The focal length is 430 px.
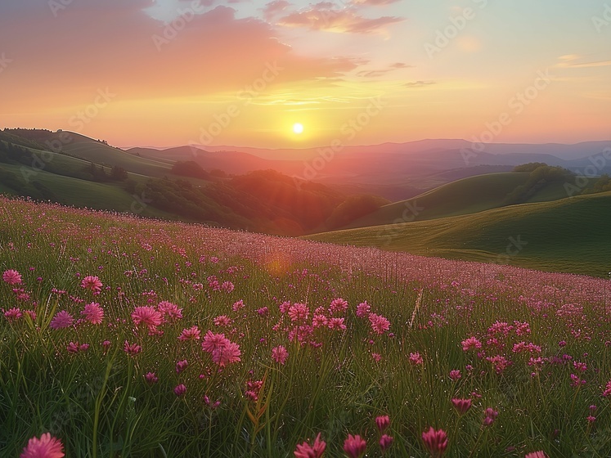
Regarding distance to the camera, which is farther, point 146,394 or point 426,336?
point 426,336

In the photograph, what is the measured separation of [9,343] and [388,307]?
15.4 feet

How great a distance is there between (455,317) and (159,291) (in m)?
3.65

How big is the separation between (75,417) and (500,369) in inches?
114

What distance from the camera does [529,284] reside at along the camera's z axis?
14.0 meters

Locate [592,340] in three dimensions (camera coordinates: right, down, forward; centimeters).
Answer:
(346, 135, 538)

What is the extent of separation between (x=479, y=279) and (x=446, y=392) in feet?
33.4

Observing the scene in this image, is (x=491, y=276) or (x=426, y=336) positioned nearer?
(x=426, y=336)

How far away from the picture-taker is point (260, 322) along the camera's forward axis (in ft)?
13.2

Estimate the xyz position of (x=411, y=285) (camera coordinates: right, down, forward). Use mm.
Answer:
(2091, 1129, 8617)

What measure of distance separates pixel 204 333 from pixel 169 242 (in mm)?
6884

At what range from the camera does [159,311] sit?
9.42 ft

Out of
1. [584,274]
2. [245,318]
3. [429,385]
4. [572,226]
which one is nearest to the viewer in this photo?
[429,385]

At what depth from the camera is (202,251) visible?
9.23 metres

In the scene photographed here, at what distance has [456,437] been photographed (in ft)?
7.12

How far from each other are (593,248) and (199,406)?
157 ft

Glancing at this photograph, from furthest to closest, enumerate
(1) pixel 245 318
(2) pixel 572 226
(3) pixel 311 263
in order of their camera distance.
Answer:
(2) pixel 572 226, (3) pixel 311 263, (1) pixel 245 318

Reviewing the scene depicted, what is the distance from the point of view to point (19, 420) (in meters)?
2.14

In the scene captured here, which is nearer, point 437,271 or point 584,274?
point 437,271

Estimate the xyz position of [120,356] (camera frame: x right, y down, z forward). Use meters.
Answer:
(-1.14, 0.78, 2.58)

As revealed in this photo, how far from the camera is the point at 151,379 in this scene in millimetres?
2321

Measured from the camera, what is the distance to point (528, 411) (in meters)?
2.80

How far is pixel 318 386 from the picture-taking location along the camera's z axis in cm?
250
